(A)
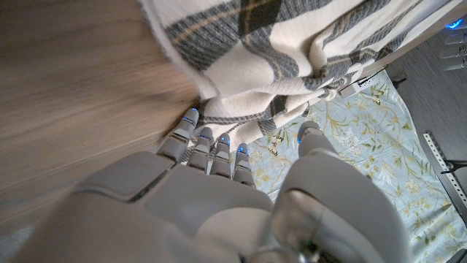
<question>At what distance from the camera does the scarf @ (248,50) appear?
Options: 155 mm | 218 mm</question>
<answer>155 mm</answer>
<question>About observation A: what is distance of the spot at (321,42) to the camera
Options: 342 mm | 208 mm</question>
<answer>208 mm</answer>
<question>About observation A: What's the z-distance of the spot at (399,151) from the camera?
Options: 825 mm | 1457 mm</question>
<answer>825 mm</answer>
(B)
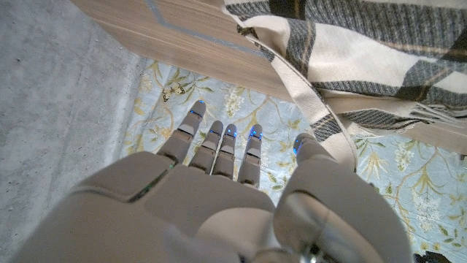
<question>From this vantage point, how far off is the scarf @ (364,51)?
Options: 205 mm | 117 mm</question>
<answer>205 mm</answer>
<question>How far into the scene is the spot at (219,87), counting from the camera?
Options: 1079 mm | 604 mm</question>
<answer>604 mm</answer>
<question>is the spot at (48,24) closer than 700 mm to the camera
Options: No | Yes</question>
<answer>Yes</answer>
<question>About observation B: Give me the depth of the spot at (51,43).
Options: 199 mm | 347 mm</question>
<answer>347 mm</answer>
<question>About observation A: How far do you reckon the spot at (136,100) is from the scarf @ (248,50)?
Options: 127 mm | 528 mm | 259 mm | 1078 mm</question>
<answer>127 mm</answer>
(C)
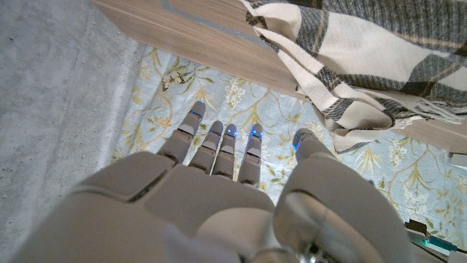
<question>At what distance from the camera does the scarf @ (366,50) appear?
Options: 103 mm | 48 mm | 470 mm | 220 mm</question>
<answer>220 mm</answer>
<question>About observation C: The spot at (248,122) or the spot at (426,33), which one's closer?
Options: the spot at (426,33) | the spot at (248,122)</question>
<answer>the spot at (426,33)</answer>
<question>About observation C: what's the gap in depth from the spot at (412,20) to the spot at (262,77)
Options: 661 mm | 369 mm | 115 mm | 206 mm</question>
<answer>369 mm</answer>
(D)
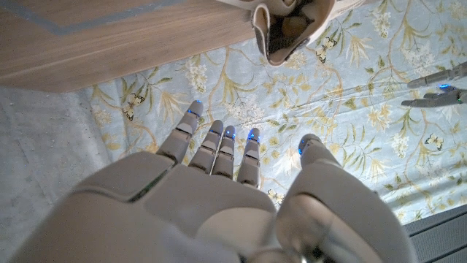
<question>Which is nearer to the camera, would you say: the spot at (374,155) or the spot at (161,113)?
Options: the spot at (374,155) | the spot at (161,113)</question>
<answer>the spot at (161,113)</answer>
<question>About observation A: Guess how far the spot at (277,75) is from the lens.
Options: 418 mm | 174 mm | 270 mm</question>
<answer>174 mm</answer>
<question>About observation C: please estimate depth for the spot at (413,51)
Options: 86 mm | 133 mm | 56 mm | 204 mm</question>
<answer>204 mm</answer>
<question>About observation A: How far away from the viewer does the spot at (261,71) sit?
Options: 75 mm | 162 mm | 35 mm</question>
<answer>162 mm</answer>
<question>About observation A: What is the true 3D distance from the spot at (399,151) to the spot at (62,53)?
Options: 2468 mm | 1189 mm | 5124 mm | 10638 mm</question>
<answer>1189 mm</answer>
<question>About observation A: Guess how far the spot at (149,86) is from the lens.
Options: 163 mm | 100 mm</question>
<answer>163 mm</answer>
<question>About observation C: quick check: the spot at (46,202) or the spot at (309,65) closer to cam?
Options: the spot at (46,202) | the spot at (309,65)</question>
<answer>the spot at (309,65)</answer>
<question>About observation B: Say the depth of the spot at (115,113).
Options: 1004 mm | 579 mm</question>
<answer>579 mm</answer>
